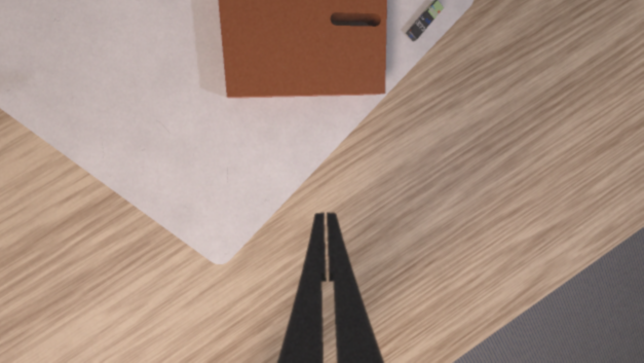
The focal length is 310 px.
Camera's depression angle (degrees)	72°
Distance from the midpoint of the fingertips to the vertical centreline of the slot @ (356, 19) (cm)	16.6 centimeters
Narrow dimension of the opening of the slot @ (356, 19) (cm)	1.3 centimeters
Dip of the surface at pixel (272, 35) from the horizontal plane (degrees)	0°
